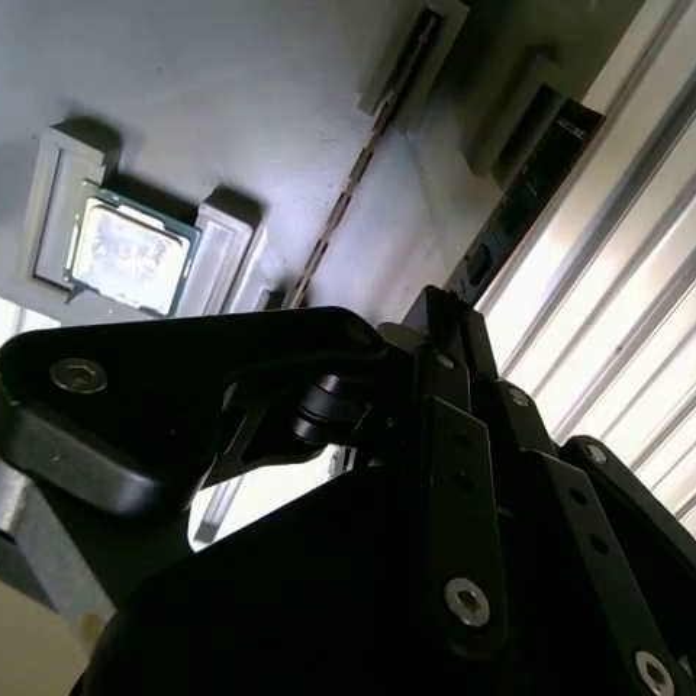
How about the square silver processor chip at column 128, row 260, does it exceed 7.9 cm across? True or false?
False.

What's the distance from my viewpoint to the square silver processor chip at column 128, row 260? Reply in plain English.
It's 18.5 cm away.

